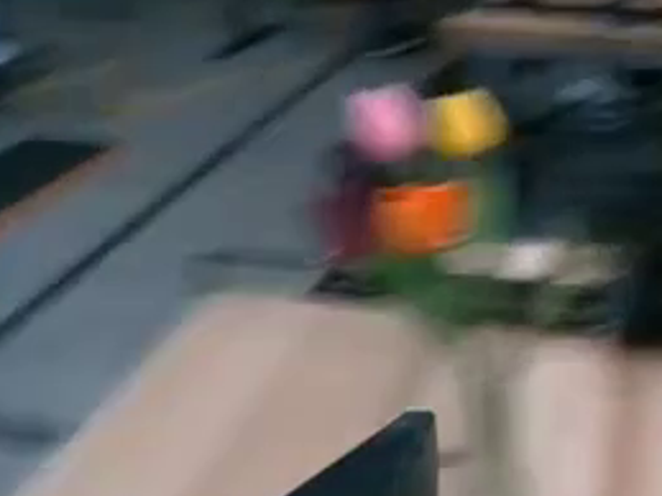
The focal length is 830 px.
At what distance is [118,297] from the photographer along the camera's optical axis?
2480 millimetres

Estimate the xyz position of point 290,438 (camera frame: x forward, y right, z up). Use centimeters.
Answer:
(51.5, -2.3, -11.6)

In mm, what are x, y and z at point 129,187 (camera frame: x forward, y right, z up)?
(3134, -680, 203)

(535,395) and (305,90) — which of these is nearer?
(535,395)

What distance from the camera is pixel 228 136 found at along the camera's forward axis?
11.503 feet

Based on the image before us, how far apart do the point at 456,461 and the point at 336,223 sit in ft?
1.029

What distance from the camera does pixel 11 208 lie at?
3044 mm

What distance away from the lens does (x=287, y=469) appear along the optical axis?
49.3cm

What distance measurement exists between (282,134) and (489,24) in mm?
1627

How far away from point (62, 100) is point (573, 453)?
3.688 meters

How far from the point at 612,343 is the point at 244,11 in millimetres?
4400

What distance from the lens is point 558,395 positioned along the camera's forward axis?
0.742 metres

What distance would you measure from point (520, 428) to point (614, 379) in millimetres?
116

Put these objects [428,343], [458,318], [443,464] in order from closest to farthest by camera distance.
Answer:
1. [458,318]
2. [428,343]
3. [443,464]

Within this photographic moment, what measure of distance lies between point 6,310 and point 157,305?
0.395 metres

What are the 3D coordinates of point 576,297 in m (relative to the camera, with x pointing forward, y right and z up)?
(0.859, 0.262, -0.053)

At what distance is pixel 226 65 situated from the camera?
4339 mm

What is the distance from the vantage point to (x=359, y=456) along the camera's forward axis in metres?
0.089

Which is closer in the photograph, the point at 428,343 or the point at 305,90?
the point at 428,343

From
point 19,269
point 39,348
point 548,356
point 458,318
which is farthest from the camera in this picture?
point 19,269

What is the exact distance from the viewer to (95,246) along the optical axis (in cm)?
275.7

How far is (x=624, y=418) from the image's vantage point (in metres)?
0.702

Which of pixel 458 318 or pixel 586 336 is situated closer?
pixel 458 318
